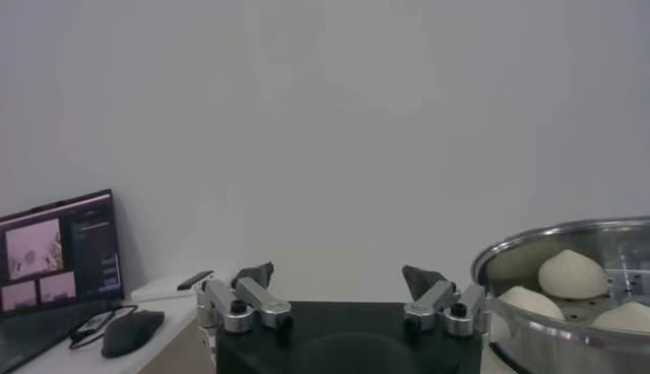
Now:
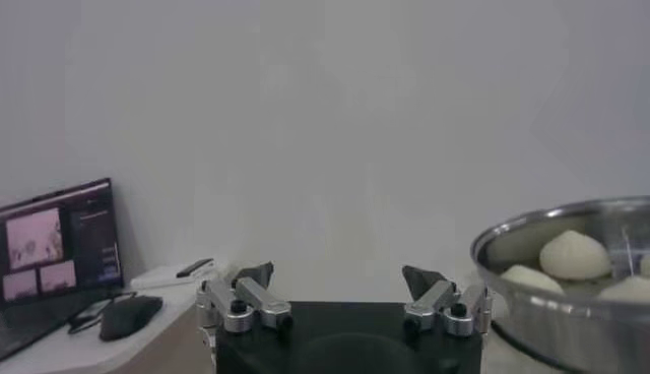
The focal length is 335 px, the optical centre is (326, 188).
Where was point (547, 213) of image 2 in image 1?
[545, 232]
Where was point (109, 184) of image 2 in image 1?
[110, 195]
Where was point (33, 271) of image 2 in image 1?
[32, 282]
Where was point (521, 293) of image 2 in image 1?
[520, 317]
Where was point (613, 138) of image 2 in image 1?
[610, 156]
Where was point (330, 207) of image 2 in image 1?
[331, 221]
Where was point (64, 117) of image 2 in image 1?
[66, 128]
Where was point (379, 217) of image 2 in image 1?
[379, 231]
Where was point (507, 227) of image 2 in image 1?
[506, 245]
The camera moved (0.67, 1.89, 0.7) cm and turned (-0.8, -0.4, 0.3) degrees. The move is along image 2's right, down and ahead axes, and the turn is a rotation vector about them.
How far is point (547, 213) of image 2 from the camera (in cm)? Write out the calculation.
In image 1: (545, 232)
Lens distortion: small
Corrected for the turn = (545, 232) rotated by (0.8, 0.4, -0.3) degrees = (548, 226)
Disparity in y = 226 - 213 = 13 px
Pixels from centre = 226 - 188 = 38 px
Depth = (focal length * move down - pixels from centre * move ahead) / disparity = (335 * 1.89 - 38 * 0.7) / 13 = (633.15 - 26.6) / 13 = 606.55 / 13 = 46.7 cm
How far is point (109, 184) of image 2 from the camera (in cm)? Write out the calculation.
In image 1: (110, 195)
Lens distortion: small
Corrected for the turn = (110, 195) rotated by (0.8, 0.4, -0.3) degrees = (113, 191)
Disparity in y = 191 - 184 = 7 px, too small to triangulate
Depth by eye ~ 77.1 cm
